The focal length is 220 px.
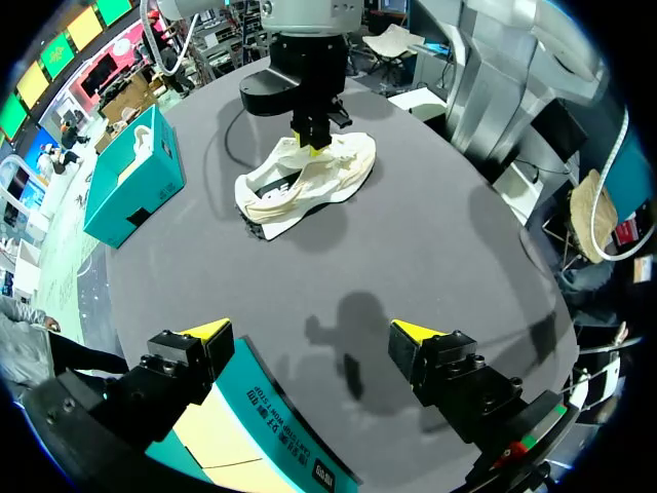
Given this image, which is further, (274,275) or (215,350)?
(274,275)

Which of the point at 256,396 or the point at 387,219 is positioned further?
the point at 387,219

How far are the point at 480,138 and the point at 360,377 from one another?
0.83 metres

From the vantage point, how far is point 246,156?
0.47 m

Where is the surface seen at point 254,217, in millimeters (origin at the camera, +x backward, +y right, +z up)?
(-335, -108, 46)

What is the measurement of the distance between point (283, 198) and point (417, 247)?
240 mm

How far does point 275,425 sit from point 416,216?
413 millimetres

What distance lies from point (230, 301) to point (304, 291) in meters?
0.14

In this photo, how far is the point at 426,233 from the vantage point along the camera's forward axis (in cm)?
36.4

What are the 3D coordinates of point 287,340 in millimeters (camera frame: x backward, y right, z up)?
(-323, -54, -152)

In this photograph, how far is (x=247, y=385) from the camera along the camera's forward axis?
0.23 m

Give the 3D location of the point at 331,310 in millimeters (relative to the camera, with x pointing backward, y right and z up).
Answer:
(-335, 15, -103)

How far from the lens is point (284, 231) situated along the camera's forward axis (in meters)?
0.39

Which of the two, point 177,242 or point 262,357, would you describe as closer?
point 262,357

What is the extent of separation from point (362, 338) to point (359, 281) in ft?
0.30

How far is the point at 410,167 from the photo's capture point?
415 millimetres

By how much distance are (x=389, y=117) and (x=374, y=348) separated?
53.3 centimetres

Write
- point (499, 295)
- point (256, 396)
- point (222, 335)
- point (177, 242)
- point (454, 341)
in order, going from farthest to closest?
point (177, 242), point (499, 295), point (256, 396), point (222, 335), point (454, 341)

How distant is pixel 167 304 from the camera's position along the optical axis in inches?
14.08

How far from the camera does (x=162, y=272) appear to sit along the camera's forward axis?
1.259ft

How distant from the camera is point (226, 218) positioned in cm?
41.3

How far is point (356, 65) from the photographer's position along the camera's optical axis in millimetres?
1730

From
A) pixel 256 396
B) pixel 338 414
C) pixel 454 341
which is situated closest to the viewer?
pixel 454 341
